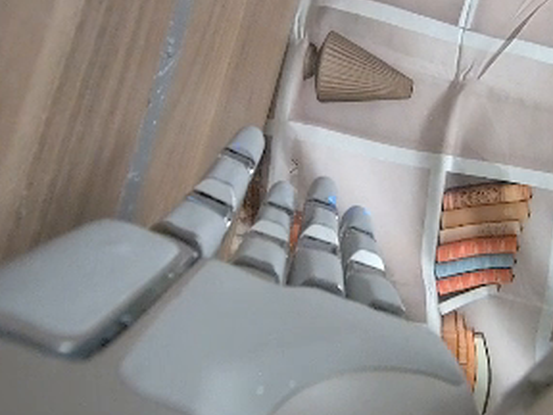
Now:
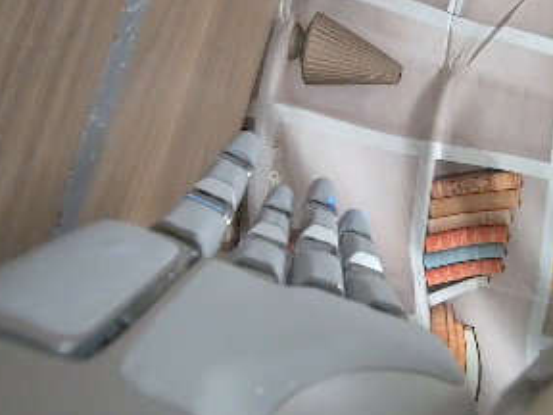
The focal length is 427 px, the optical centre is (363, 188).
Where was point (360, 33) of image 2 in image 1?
[372, 50]
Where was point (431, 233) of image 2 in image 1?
[442, 243]
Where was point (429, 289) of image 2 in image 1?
[440, 298]
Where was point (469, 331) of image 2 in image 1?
[479, 338]
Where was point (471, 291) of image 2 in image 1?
[481, 299]
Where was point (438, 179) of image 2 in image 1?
[449, 191]
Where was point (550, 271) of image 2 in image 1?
out of view
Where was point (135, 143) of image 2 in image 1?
[165, 184]
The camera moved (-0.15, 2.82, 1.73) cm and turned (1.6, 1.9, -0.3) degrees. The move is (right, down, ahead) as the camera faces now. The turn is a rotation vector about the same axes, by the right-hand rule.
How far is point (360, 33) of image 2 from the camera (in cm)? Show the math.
Match in image 1: (372, 50)
Lens distortion: small, but non-square pixels can throw off triangulation
Depth by eye ≈ 49.8 cm
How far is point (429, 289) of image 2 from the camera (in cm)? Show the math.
Match in image 1: (440, 298)
Lens distortion: small, but non-square pixels can throw off triangulation
Depth by eye ≈ 50.1 cm
